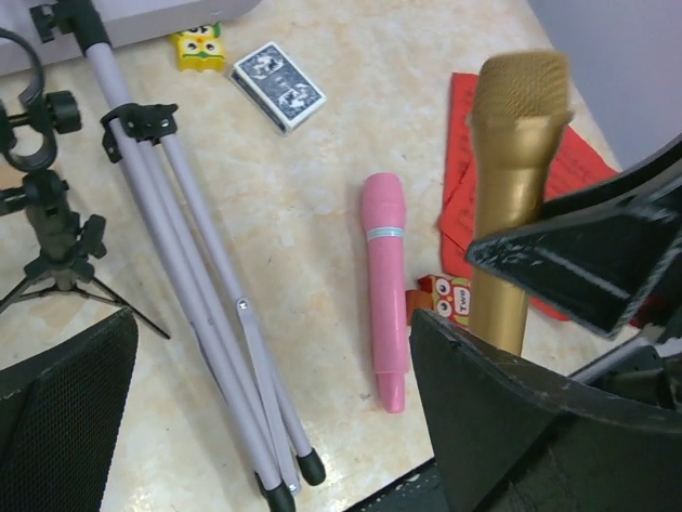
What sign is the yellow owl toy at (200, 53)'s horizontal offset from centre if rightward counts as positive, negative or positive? negative
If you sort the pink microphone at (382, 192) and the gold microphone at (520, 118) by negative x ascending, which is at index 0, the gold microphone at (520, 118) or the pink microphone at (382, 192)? the gold microphone
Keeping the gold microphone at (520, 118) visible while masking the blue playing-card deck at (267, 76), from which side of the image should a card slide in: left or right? left
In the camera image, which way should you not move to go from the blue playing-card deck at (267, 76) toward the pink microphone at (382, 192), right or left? left
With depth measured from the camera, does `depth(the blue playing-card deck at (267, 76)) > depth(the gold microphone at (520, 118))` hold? yes
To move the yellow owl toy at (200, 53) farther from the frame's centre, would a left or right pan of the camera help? right
